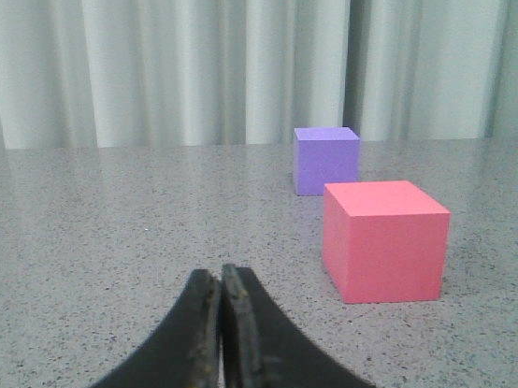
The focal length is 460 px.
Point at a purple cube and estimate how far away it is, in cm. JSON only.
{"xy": [324, 160], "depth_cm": 46.5}
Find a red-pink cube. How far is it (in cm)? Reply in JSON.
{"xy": [385, 238], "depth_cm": 27.6}
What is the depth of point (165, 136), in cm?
72.9
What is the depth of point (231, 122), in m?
0.722
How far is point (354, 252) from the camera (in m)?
0.279
